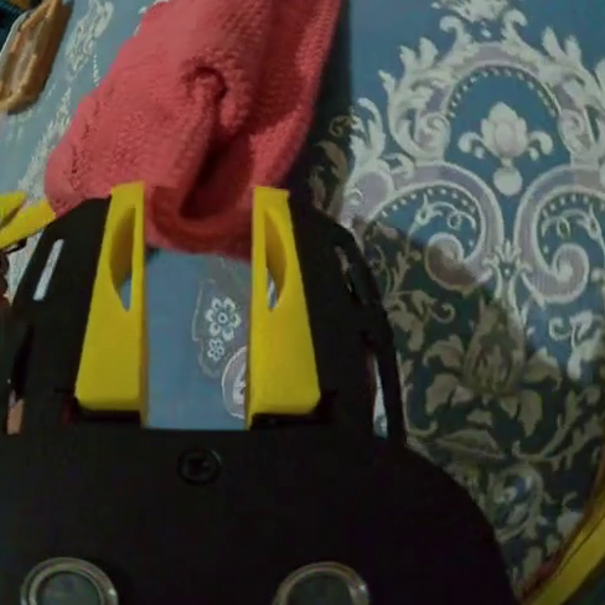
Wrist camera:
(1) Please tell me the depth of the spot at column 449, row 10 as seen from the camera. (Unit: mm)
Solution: 338 mm
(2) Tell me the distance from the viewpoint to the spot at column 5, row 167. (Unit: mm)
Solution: 1160 mm
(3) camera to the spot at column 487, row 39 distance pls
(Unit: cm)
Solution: 32.3 cm
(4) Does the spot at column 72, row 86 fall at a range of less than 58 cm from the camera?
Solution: nope
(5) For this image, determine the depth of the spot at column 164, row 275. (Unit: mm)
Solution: 581 mm
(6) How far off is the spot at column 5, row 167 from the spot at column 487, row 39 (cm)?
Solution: 188.7 cm
